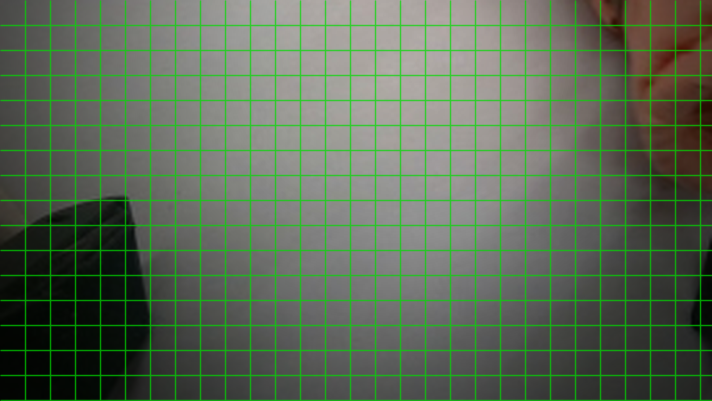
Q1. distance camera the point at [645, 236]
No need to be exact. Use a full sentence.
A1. The estimated depth of the point at [645, 236] from the camera is 10 cm.

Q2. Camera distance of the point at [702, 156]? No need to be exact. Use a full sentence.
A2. The photo places the point at [702, 156] at a depth of 9 cm.

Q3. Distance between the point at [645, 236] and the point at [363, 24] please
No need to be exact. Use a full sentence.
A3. The actual distance between the point at [645, 236] and the point at [363, 24] is close to 7 cm.

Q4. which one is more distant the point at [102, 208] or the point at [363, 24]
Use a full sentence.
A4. Looking at the point at [102, 208] and the point at [363, 24], the one further back is the point at [363, 24].

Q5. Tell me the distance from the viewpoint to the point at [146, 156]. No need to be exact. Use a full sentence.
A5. The depth at the point at [146, 156] is 11 cm.

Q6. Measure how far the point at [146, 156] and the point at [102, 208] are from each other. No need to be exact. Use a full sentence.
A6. The point at [146, 156] and the point at [102, 208] are 3 cm apart.

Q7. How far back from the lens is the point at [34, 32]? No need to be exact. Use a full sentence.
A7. Seen from the camera, the point at [34, 32] lies at a depth of 12 cm.

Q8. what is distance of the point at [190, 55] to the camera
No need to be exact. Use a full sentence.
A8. From where the picture was taken, the point at [190, 55] is about 12 cm away.

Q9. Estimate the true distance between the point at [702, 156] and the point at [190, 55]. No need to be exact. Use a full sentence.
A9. The Euclidean distance from the point at [702, 156] to the point at [190, 55] measures 10 cm.

